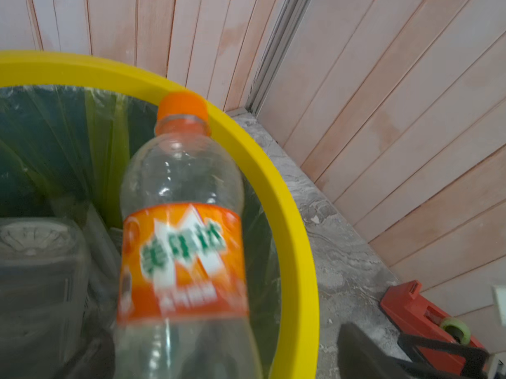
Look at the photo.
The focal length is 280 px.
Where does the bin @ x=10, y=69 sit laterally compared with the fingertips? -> left: 14.3 cm
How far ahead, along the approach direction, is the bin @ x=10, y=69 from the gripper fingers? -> 14.0 cm
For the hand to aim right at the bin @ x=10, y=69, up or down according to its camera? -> up
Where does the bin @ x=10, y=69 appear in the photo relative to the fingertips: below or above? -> above
